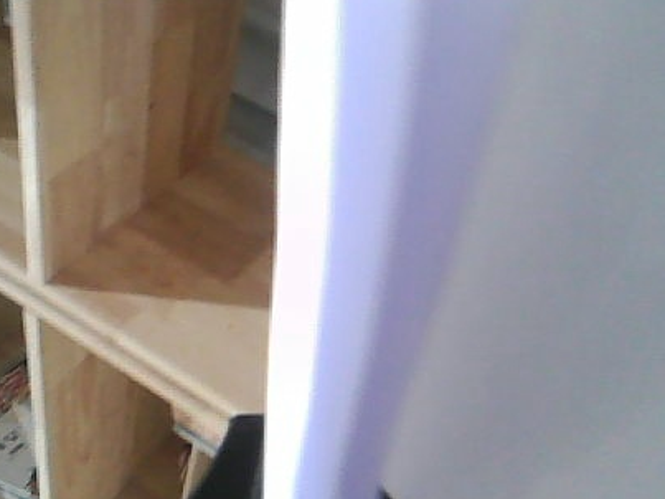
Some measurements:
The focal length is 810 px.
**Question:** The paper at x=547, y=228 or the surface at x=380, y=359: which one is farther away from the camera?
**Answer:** the paper at x=547, y=228

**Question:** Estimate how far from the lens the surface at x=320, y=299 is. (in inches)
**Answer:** 2.7 in

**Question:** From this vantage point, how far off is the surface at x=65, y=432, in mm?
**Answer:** 927 mm

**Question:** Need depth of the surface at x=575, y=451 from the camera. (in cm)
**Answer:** 40.9 cm

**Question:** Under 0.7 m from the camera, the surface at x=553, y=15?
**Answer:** yes

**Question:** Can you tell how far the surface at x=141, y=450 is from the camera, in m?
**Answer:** 1.179 m

